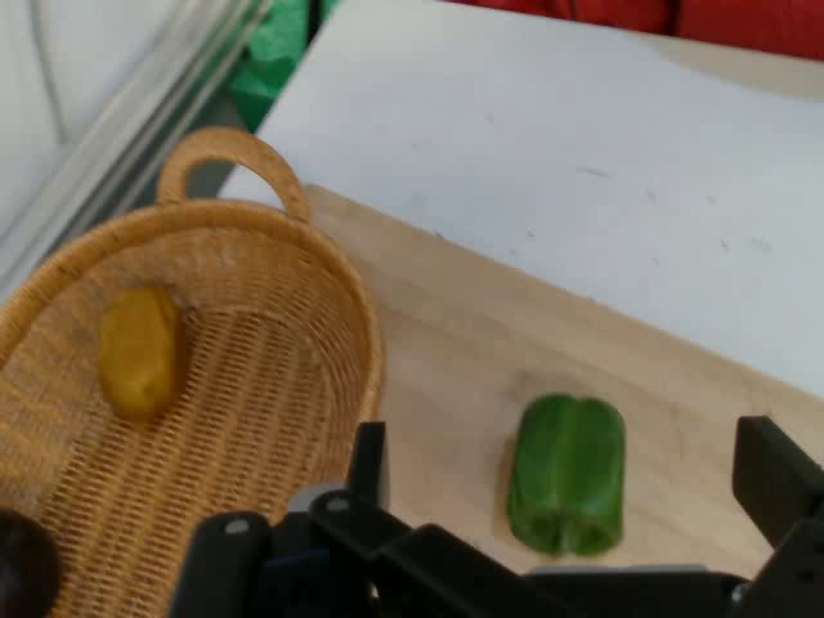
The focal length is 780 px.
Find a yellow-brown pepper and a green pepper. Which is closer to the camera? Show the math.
Yellow-brown pepper: pixel (138, 352), depth ~ 49.2 cm
Green pepper: pixel (568, 475), depth ~ 41.6 cm
Comparison: 41.6 < 49.2
Closer to the camera: green pepper
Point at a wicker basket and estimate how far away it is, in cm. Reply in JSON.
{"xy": [256, 388], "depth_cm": 53.3}
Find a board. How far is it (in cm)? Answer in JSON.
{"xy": [439, 362], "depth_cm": 53.0}
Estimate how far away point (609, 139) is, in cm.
63.4
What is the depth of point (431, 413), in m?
0.51
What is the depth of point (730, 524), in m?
0.45
